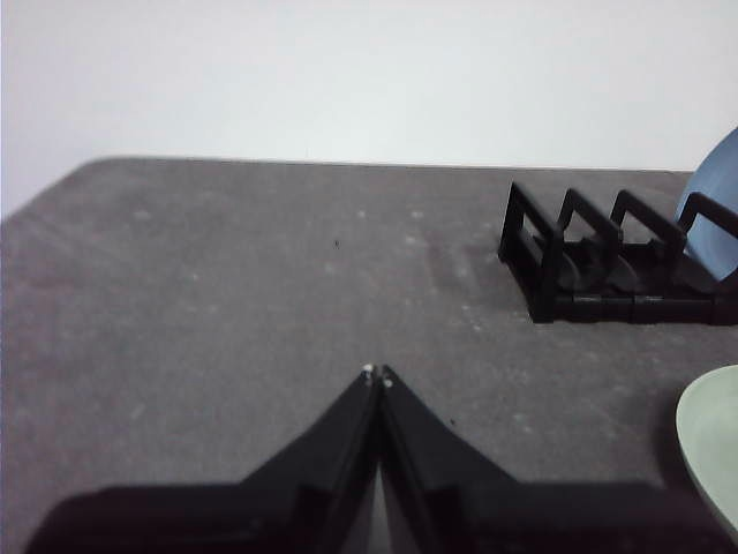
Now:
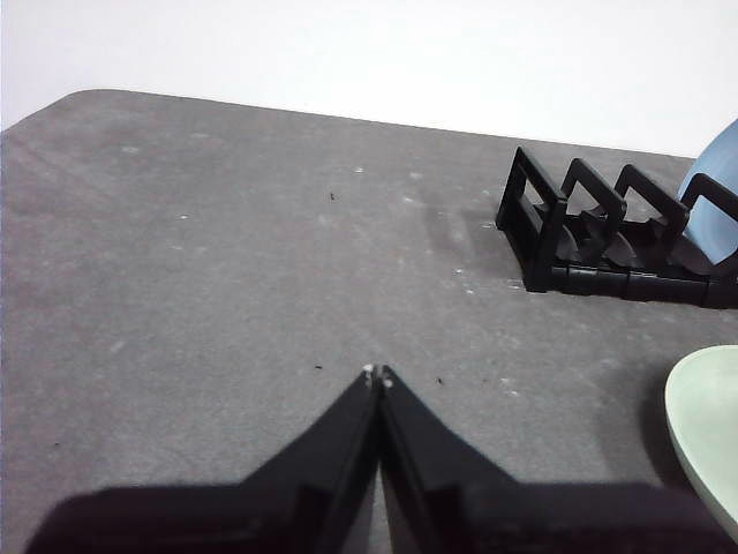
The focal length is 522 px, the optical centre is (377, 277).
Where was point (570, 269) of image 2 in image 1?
[574, 298]
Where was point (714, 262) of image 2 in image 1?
[719, 279]
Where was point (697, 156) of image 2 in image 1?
[695, 170]
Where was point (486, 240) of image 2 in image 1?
[490, 274]
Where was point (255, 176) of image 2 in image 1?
[261, 229]
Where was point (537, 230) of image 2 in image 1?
[538, 261]
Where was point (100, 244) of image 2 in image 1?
[117, 310]
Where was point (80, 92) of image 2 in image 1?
[90, 163]
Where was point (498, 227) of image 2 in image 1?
[501, 260]
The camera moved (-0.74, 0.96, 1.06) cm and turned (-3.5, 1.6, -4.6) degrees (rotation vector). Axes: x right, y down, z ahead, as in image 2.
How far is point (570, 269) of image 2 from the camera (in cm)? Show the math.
Same point in image 1: (574, 298)
Lens distortion: small
With the camera's turn undone = (574, 298) rotated by (3.5, -1.6, 4.6) degrees = (556, 281)
Disparity in x = 556 − 570 = -14 px
Pixels from centre = 556 − 377 = 179 px
Depth = (focal length × move right − pixels from centre × move ahead) ÷ disparity = (522 × (-0.74) − 179 × 1.06) ÷ (-14) = (-386.28 − 189.74) ÷ (-14) = -576.02 ÷ (-14) = 41.1 cm
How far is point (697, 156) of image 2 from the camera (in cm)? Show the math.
Same point in image 1: (695, 170)
Lens distortion: small
With the camera's turn undone = (695, 170) rotated by (3.5, -1.6, 4.6) degrees = (688, 164)
Disparity in x = 688 − 697 = -9 px, too small to triangulate
Estimated depth ≈ 81.2 cm
